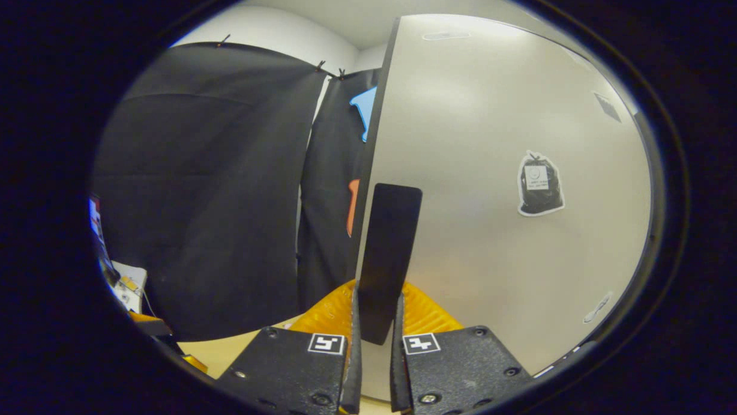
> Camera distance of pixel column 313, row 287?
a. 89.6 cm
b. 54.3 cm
a. 89.6 cm
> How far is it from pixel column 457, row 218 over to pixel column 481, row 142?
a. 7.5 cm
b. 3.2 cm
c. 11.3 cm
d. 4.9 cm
a. 7.5 cm
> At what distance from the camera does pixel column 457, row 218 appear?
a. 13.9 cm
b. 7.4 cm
a. 13.9 cm
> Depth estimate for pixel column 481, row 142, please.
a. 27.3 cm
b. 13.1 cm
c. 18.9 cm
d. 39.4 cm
b. 13.1 cm
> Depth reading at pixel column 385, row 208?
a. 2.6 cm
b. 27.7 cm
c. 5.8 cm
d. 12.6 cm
d. 12.6 cm
